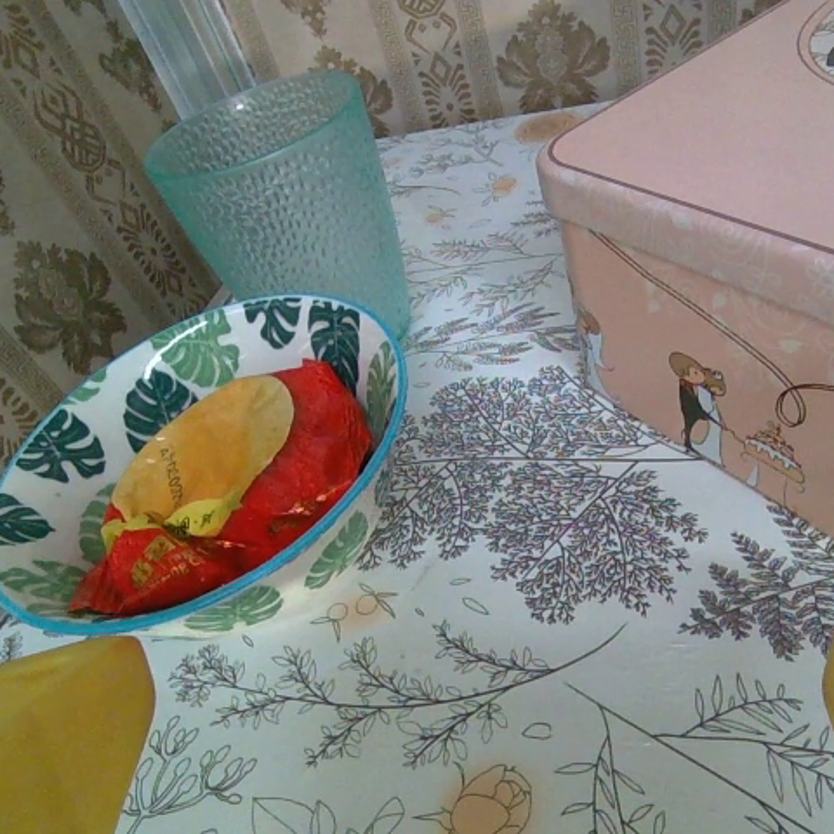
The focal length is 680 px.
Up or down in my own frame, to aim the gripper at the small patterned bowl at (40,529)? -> down
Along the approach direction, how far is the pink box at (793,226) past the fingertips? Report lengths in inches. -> ~2.8 inches
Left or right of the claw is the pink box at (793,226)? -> right
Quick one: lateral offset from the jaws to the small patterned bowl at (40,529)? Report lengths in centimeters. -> left: 12.4 centimeters
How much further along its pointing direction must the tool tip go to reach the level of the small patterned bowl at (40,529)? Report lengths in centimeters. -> ~8.7 centimeters
